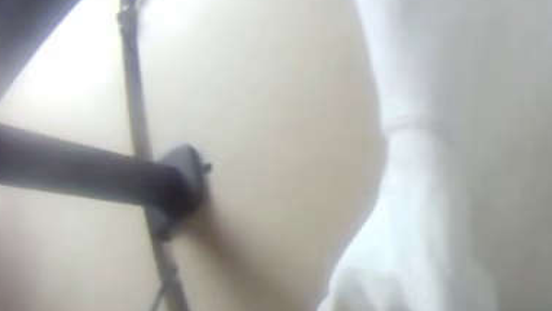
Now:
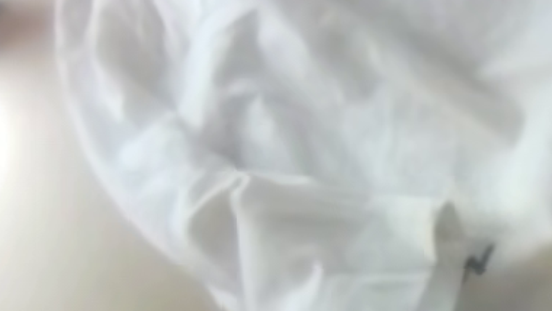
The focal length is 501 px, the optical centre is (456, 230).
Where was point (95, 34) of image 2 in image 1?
out of view
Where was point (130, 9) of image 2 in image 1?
out of view
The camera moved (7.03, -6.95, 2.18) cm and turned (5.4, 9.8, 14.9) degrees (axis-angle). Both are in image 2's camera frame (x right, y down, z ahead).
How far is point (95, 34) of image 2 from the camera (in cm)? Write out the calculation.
In image 1: out of view, so can't triangulate
Depth by eye ≈ 24.8 cm
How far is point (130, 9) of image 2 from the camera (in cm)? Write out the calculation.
In image 1: out of view, so can't triangulate
Depth by eye ≈ 24.8 cm
